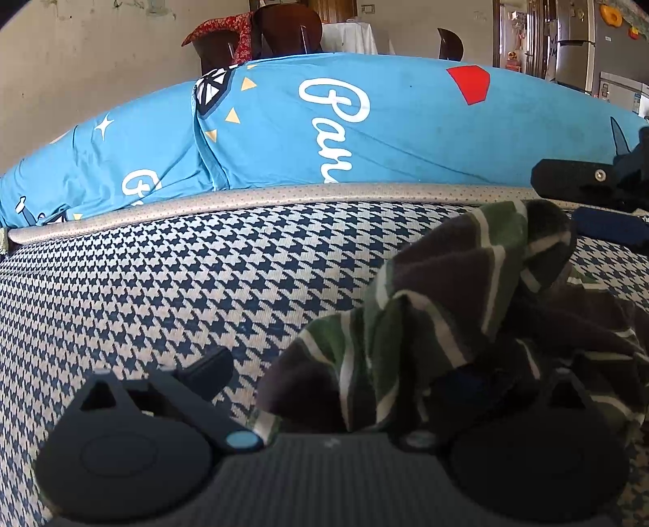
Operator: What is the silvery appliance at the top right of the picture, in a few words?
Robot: A refrigerator
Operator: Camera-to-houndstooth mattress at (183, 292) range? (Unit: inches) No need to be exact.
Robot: approximately 10 inches
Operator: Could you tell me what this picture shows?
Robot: A black gripper is over a crumpled striped cloth on a navy and white houndstooth surface, with a long blue printed cushion behind it and chairs and a fridge in the background.
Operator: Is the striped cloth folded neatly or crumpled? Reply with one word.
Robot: Crumpled
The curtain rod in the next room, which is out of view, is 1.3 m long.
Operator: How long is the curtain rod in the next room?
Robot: The curtain rod in the next room is 1.3 m long.
